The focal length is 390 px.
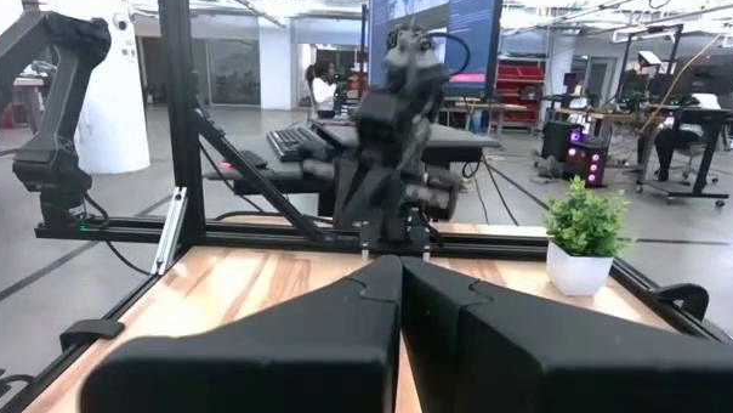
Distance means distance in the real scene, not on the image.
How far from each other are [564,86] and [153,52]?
4808 mm

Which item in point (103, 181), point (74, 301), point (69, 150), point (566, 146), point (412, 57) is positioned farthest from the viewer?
point (566, 146)

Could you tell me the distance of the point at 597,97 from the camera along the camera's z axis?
14.676ft

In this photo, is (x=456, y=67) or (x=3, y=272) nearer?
(x=456, y=67)

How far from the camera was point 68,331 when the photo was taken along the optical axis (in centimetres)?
44.6

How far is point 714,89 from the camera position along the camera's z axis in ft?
11.404

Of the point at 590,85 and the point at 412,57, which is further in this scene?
the point at 590,85

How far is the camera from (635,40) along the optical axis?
4395 millimetres

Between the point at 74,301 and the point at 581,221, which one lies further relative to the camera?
the point at 74,301

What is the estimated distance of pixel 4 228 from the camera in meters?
2.746

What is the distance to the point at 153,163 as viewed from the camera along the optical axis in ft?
13.832

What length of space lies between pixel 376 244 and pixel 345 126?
61.6 centimetres

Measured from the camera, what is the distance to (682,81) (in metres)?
3.585

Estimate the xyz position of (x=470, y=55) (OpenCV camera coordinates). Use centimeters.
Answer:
(23.3, -34.0, 88.8)

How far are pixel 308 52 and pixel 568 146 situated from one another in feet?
10.010

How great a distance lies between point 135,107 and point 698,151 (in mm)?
5302

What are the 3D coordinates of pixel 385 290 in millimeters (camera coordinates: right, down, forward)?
(3, 15, 71)

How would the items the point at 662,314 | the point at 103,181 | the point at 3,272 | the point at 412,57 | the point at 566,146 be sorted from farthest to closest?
the point at 566,146
the point at 103,181
the point at 3,272
the point at 662,314
the point at 412,57

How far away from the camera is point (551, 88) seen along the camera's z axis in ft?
15.795

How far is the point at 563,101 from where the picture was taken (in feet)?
15.230

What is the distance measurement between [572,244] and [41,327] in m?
2.211

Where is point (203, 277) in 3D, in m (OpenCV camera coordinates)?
(-0.248, 0.108, 0.595)

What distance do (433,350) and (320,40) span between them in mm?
4800
